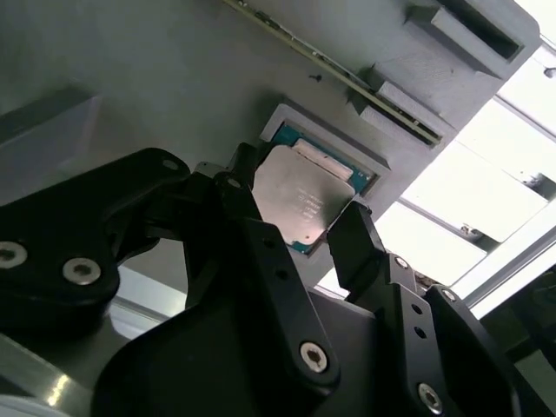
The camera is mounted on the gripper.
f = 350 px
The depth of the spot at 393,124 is 5.0 inches.
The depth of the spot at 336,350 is 3.0 inches.
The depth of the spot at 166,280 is 8.2 inches.
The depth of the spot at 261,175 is 5.9 inches.
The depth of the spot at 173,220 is 4.1 inches.
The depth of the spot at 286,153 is 5.7 inches.
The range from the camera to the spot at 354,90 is 5.7 inches.
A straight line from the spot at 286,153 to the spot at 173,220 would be 2.3 inches long.
